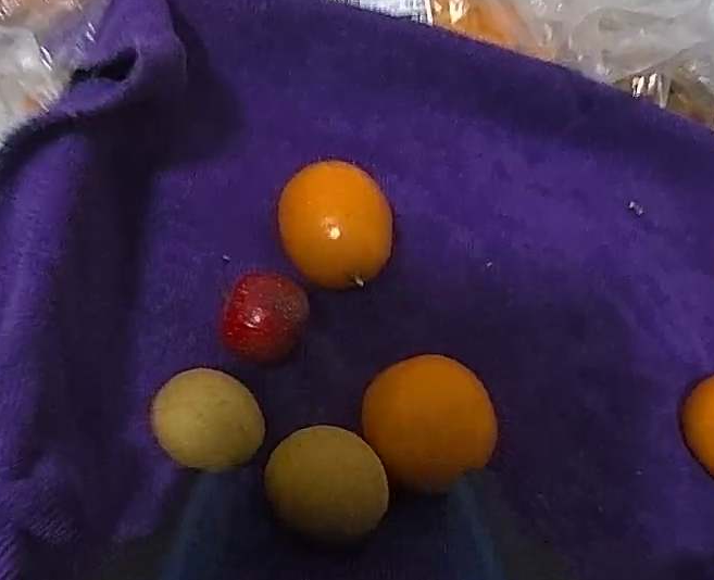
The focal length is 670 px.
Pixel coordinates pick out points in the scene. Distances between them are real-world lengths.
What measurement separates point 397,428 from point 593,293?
0.116 meters

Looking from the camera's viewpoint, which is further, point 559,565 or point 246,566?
point 246,566

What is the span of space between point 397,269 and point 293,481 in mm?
87

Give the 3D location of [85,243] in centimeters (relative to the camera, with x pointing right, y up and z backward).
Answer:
(-6.4, 1.1, -15.0)

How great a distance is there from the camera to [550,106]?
0.846ft

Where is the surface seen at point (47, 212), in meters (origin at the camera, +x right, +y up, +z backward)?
(-0.071, 0.018, -0.142)

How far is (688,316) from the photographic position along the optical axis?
246 millimetres

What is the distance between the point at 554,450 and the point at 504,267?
0.215ft

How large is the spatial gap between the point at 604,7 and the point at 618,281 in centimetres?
12.7

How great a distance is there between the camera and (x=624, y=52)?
0.900 ft

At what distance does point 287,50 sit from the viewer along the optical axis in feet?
0.742

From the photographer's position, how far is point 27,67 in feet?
0.529

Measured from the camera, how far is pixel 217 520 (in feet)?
0.342

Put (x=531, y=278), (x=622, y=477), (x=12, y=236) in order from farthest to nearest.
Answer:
(x=531, y=278) > (x=622, y=477) > (x=12, y=236)

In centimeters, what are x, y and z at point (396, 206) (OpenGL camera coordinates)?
(1.3, 2.8, -22.2)

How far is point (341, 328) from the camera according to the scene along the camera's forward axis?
0.615 ft

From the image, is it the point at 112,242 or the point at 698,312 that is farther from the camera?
the point at 698,312

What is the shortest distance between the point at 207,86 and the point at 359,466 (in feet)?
0.463

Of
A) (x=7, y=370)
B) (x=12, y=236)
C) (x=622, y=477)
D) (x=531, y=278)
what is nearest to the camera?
(x=7, y=370)

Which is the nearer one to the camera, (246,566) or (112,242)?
(246,566)

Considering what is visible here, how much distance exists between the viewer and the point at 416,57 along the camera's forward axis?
23.9 cm

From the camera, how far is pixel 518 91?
0.253 meters

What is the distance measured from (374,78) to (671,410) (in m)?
0.160
